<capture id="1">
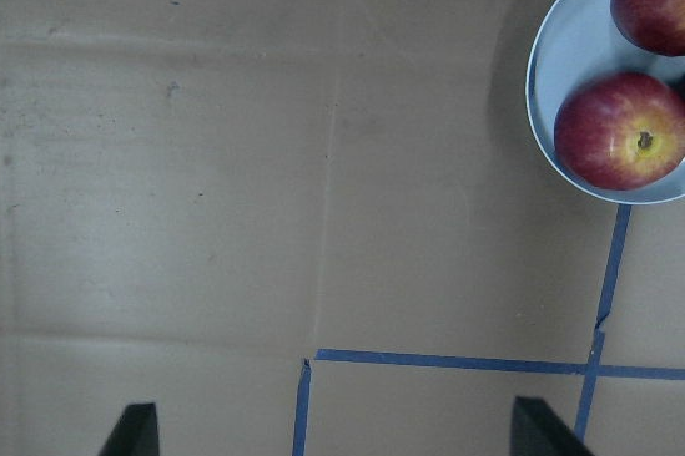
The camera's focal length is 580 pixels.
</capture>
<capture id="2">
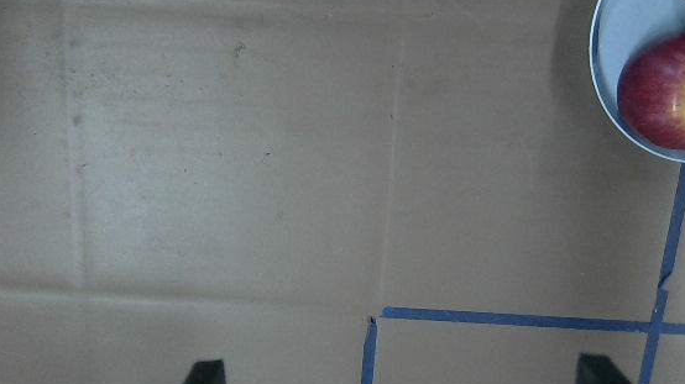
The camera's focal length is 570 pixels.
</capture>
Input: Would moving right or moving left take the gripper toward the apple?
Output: Right
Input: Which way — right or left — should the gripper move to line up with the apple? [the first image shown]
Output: Right
